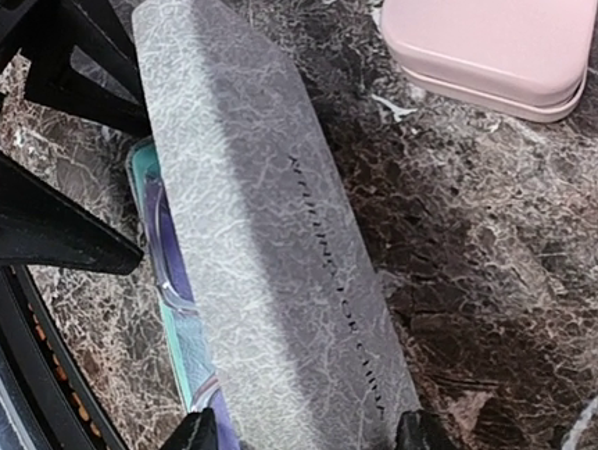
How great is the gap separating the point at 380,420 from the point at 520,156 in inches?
4.03

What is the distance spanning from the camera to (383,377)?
0.341 feet

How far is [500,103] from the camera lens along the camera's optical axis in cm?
14.2

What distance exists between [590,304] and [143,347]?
0.565 feet

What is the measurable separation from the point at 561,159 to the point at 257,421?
129 millimetres

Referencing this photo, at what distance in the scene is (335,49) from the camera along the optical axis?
17.8 centimetres

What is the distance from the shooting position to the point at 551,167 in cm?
14.5

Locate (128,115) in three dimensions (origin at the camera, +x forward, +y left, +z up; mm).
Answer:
(187, 72, 45)

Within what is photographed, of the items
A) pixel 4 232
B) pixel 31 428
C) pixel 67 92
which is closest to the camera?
pixel 4 232

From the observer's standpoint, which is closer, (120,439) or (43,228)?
(43,228)

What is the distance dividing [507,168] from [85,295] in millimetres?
186

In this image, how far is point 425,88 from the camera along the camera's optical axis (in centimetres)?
15.8

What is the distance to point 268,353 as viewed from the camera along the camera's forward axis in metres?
0.081

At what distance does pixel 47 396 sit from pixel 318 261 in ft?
0.612

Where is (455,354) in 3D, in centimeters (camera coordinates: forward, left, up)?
(14.8, -5.2, -4.4)

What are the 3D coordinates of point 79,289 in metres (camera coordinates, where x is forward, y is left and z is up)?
(0.207, 0.103, -0.031)

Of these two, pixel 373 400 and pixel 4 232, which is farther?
pixel 4 232

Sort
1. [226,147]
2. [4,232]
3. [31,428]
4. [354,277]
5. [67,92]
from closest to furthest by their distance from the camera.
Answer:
[226,147]
[354,277]
[4,232]
[67,92]
[31,428]

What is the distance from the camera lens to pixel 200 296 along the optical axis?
8.9 cm

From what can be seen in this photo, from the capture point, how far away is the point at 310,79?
180 mm

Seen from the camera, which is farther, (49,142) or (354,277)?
(49,142)

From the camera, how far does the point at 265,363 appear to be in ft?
0.266

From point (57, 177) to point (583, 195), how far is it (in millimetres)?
235
